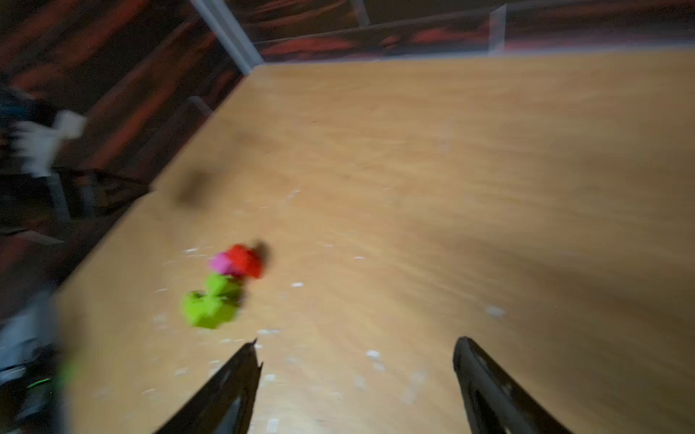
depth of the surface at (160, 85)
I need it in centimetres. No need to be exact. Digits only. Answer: 62
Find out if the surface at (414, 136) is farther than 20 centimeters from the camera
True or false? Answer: true
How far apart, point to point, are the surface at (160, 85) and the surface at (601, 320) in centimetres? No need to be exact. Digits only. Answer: 89
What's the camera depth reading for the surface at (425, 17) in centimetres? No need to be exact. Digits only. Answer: 38
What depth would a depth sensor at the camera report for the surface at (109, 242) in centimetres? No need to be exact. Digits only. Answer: 55
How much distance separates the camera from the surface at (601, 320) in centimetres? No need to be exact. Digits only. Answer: 17
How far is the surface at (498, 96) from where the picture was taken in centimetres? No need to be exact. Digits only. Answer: 31
